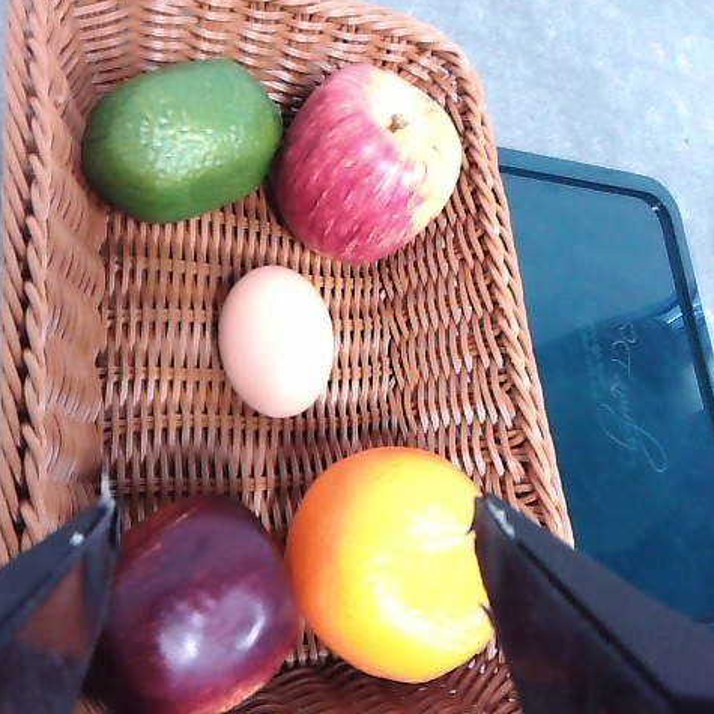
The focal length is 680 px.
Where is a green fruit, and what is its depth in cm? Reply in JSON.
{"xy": [182, 139], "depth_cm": 24.2}
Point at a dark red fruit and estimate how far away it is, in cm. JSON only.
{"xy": [199, 606], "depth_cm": 18.9}
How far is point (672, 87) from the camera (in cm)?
50.1
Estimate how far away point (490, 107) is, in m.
0.411
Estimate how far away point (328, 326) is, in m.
0.266
